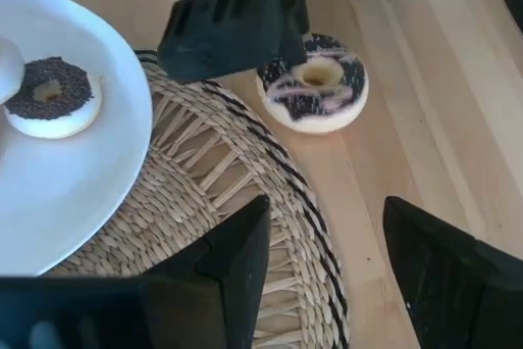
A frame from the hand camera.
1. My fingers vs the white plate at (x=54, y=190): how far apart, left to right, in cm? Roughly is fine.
left 15
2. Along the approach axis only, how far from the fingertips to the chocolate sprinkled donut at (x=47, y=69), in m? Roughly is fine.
0.11
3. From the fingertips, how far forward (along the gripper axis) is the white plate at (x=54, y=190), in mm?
79
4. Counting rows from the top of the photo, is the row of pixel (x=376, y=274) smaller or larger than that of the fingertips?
larger
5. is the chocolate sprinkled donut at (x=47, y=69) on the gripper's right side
no
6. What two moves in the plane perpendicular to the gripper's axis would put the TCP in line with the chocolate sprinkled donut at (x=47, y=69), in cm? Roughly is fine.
left 16, then up 4
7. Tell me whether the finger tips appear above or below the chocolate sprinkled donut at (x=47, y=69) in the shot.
below
